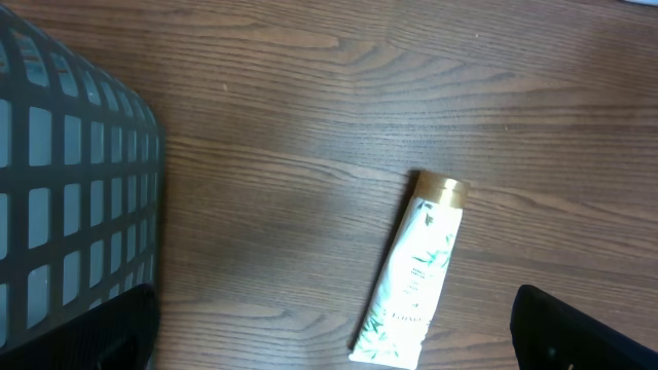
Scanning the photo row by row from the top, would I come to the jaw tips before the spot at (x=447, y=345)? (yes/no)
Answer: Yes.
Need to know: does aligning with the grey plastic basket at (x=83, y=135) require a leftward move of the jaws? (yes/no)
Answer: Yes.
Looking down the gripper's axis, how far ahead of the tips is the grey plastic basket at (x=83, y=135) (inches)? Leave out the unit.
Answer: 4.0
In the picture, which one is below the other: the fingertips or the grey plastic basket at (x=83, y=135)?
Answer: The fingertips.
